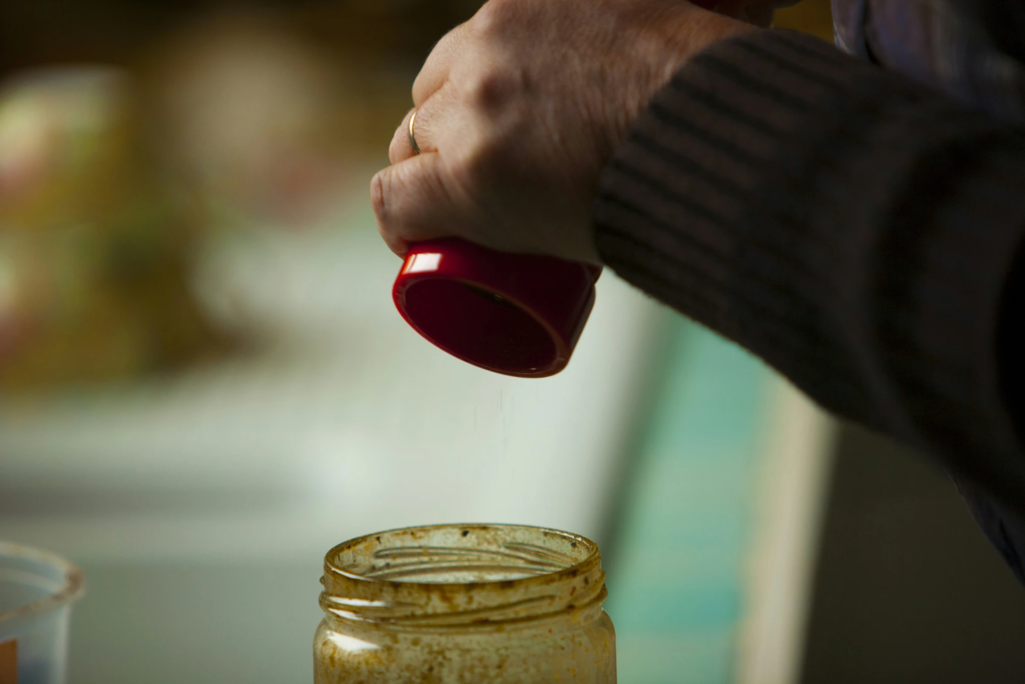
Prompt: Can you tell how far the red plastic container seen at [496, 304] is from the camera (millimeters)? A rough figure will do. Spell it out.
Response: Three hundred nineteen millimetres

